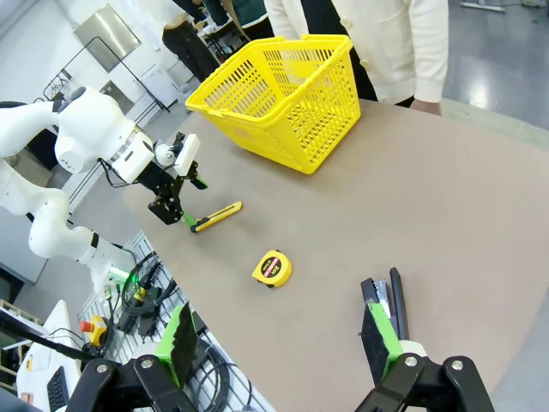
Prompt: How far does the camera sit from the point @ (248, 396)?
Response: about 57.6 centimetres

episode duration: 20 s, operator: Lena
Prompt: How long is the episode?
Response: 20 s

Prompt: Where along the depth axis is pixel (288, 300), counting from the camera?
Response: about 49.5 centimetres

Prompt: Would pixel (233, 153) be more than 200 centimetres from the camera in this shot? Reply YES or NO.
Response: NO

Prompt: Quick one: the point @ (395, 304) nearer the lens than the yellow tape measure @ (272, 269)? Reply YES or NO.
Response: YES

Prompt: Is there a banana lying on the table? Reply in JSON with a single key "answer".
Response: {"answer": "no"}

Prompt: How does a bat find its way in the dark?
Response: Most bats use echolocation, making calls and listening for the echoes.

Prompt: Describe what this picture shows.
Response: A white robot arm reaches toward a utility knife on a table that also holds a tape measure and a yellow plastic basket, with a person standing behind it.

